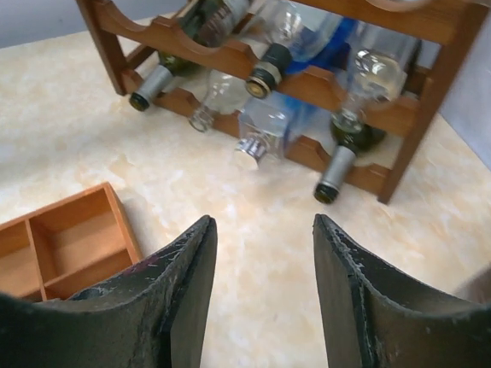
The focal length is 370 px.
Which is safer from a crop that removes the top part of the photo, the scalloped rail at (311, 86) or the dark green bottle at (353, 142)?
The dark green bottle
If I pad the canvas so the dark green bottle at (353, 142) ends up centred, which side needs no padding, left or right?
Left
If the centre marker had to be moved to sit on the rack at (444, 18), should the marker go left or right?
Right
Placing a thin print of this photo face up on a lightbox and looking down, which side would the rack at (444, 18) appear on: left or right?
Right
